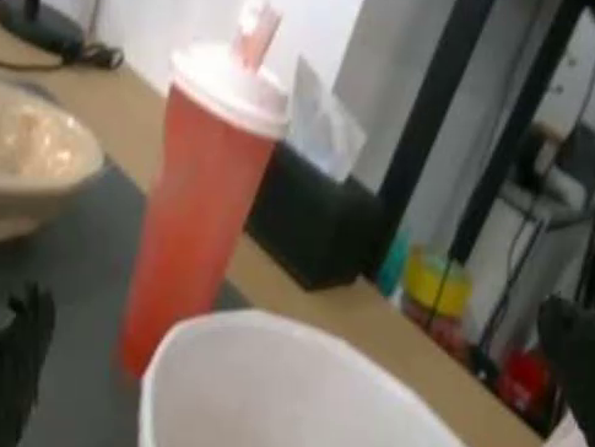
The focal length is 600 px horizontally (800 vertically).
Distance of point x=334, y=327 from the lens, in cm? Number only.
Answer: 69.2
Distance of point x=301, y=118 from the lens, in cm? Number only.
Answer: 76.8
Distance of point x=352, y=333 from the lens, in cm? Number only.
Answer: 70.4
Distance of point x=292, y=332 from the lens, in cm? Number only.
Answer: 40.1
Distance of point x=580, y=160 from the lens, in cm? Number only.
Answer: 224.9
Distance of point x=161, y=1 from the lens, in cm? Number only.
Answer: 107.0
